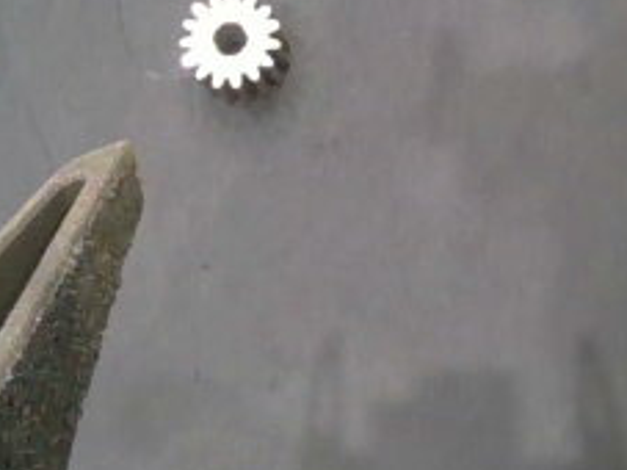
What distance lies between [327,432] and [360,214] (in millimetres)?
92

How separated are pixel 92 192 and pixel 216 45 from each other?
0.912 ft

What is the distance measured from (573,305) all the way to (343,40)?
15.2 cm

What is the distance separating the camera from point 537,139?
377mm

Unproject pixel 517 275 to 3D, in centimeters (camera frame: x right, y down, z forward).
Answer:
(8.7, 1.7, 37.2)

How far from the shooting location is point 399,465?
0.371 metres

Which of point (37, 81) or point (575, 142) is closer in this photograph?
point (575, 142)

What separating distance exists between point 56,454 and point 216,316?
0.943 feet

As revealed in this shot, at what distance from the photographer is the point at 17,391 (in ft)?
0.296

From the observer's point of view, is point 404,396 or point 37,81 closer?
point 404,396

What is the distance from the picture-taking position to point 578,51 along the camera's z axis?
0.379m

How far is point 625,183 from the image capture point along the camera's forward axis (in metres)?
0.369

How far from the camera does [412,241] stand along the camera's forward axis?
38.0cm

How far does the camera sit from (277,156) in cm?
39.3

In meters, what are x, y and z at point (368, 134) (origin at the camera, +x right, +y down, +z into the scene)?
(0.025, -0.044, 0.389)

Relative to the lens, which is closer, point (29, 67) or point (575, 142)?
point (575, 142)

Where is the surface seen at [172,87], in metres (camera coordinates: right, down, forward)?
(-0.061, -0.066, 0.404)

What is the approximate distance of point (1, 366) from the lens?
0.089 m

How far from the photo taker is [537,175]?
1.232 feet

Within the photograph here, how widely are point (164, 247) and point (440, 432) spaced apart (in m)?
0.142

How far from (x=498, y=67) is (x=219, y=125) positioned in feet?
0.408
